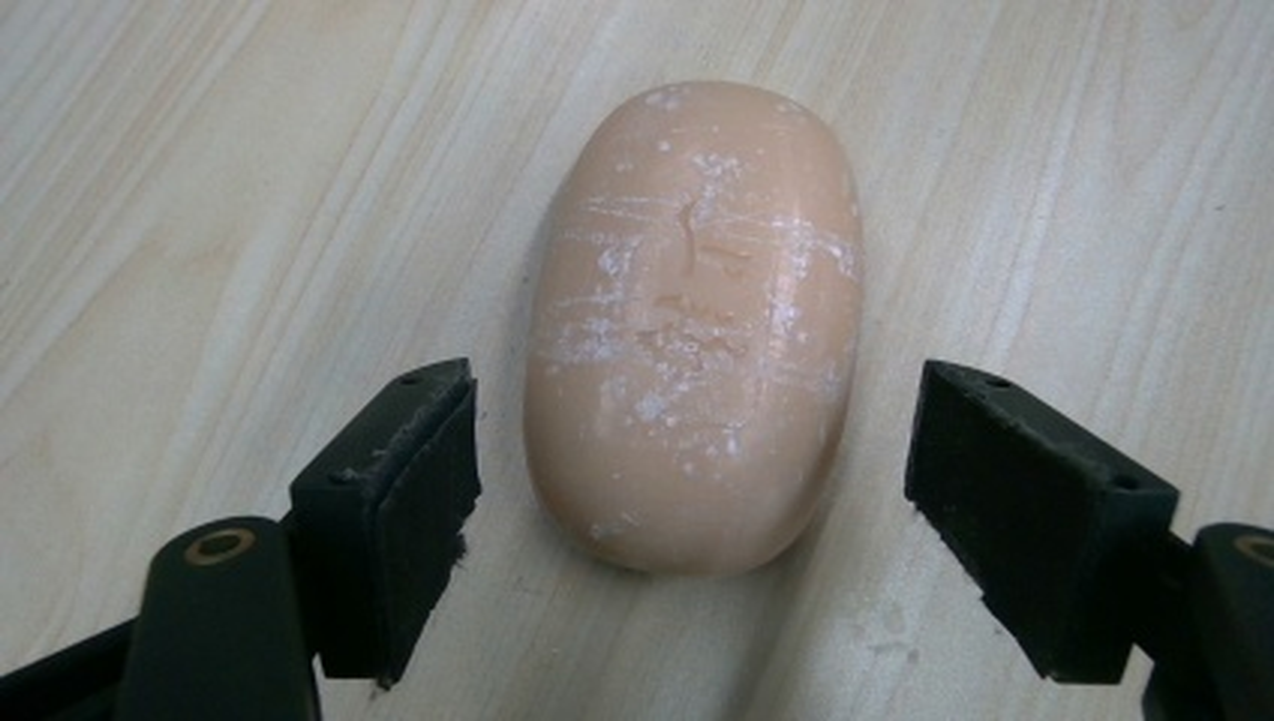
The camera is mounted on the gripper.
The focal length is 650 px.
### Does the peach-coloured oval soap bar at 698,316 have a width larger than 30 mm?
Yes

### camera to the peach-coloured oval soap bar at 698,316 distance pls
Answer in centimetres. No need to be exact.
From the lens, the peach-coloured oval soap bar at 698,316 is about 11 cm away.

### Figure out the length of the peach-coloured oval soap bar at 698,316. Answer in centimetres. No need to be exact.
Based on the photo, the length of the peach-coloured oval soap bar at 698,316 is estimated at 9 cm.

